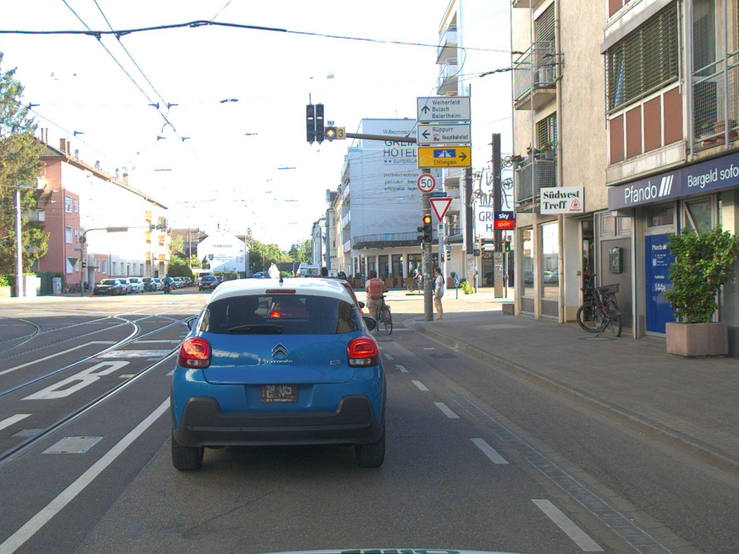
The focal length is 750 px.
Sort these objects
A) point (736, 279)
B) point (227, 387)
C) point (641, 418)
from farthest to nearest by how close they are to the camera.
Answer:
point (736, 279)
point (641, 418)
point (227, 387)

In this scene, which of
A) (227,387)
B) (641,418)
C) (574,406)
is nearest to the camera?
(227,387)

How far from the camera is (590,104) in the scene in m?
17.3

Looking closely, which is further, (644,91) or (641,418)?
(644,91)

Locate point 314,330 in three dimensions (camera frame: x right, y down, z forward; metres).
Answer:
(-0.41, 0.38, 5.59)

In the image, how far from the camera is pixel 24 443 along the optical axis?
691 cm

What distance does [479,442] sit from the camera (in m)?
6.93

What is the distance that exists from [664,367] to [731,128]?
336 centimetres

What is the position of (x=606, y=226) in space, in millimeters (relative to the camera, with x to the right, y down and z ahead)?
(5314, -1070, 16795)

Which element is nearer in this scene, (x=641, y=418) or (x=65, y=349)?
(x=641, y=418)

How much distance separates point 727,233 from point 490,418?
5.37m

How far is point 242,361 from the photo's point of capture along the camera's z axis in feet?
18.3

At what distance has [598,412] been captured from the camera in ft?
27.4

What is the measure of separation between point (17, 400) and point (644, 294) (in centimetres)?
1134

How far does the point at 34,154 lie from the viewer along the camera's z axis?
58.9 meters

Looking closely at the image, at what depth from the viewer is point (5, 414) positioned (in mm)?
8238

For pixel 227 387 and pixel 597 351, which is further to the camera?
pixel 597 351

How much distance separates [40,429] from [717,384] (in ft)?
24.6

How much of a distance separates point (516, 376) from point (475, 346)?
3.41 m

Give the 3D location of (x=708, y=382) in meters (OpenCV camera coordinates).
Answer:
(4.10, 1.21, 9.08)

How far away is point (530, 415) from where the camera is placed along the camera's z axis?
8253 millimetres

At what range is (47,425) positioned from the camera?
7.67 meters

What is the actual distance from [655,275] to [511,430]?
8.08 meters
